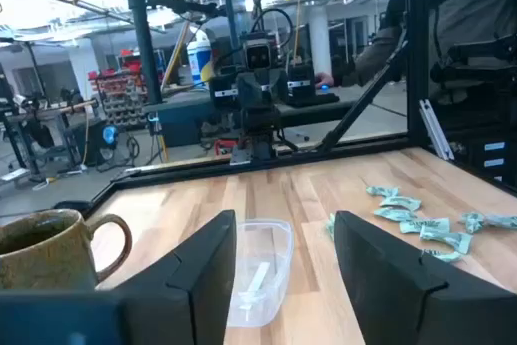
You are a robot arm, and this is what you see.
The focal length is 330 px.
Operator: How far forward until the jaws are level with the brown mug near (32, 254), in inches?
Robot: 6 inches along the approach axis.
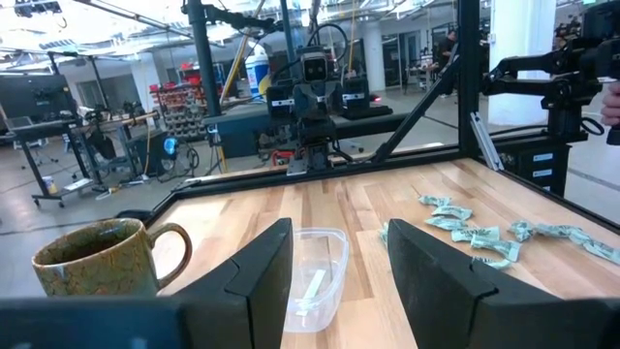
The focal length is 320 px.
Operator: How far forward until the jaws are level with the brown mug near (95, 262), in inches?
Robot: 6 inches along the approach axis.
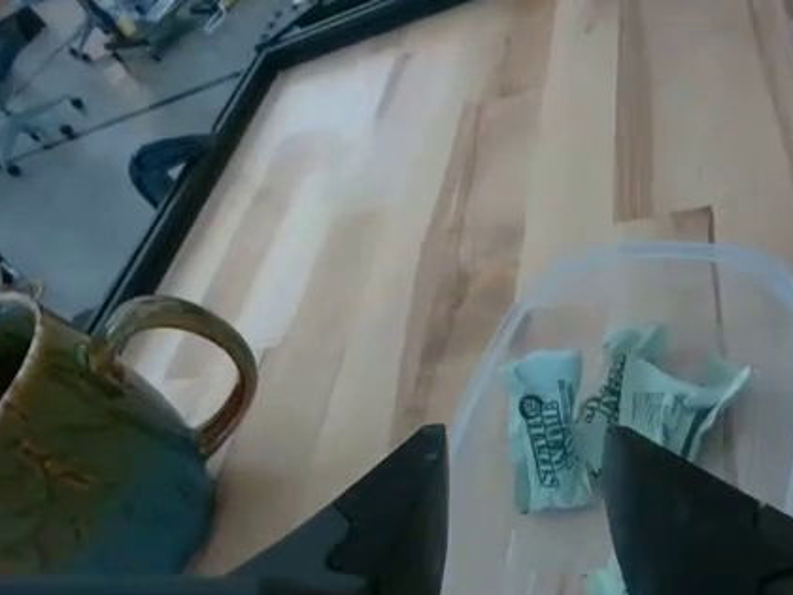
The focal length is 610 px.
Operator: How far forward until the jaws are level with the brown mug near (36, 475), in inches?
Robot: 3 inches along the approach axis.
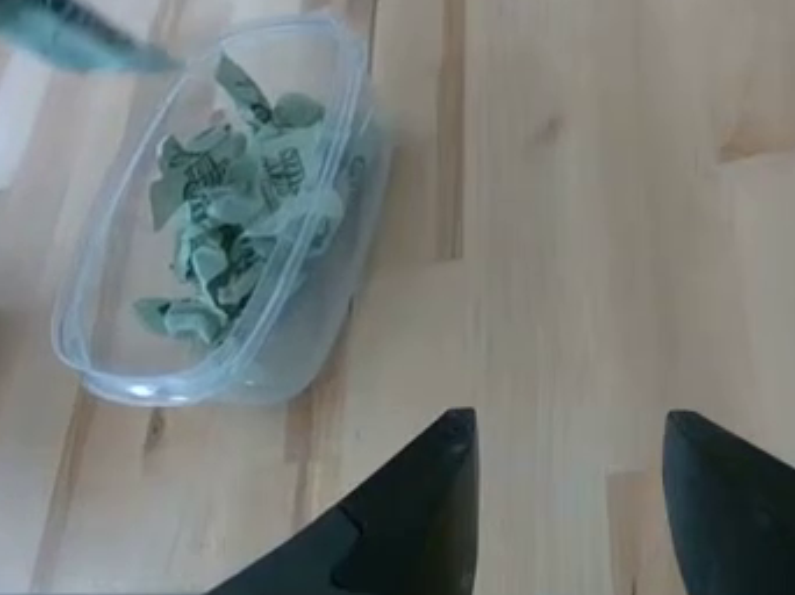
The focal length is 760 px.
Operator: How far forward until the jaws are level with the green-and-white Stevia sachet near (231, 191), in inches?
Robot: 6 inches along the approach axis.
